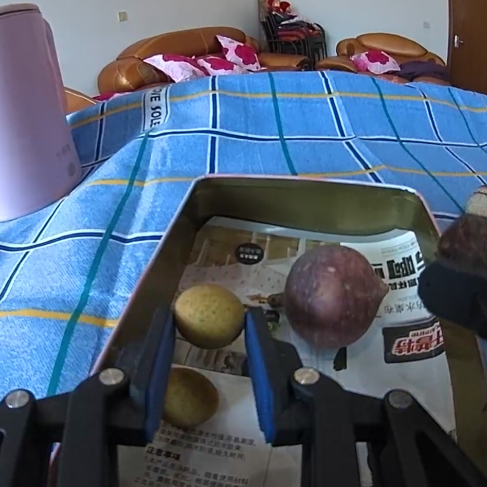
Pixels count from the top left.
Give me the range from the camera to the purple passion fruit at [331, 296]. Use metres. About 0.123 m
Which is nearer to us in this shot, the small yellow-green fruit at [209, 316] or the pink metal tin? The small yellow-green fruit
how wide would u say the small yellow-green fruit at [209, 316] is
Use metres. About 0.026 m
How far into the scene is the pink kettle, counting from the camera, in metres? About 0.230 m
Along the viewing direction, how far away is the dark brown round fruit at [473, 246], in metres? About 0.072 m
